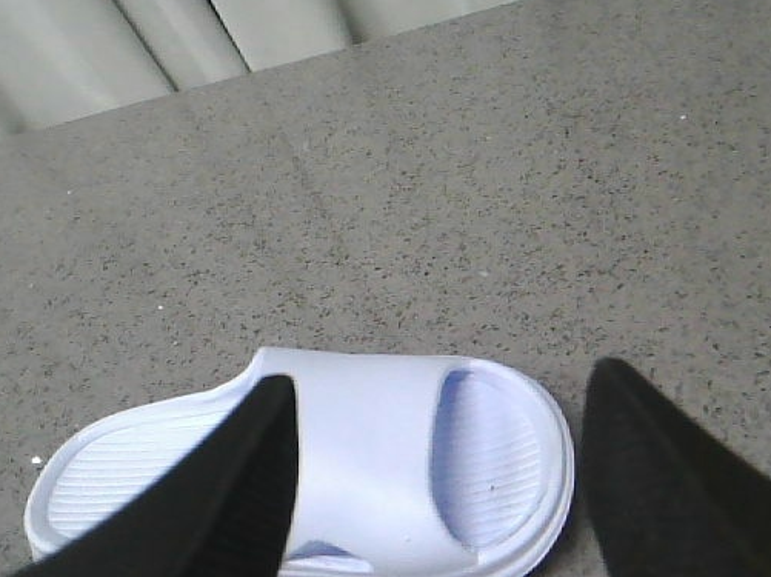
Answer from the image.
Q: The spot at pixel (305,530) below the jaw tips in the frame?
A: yes
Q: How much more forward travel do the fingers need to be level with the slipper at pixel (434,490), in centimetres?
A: ~11.9 cm
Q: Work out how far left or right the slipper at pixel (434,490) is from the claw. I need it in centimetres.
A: left by 0.2 cm
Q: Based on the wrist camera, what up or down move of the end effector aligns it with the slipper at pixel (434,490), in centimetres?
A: down by 11.5 cm
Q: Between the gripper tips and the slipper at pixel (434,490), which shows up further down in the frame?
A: the slipper at pixel (434,490)
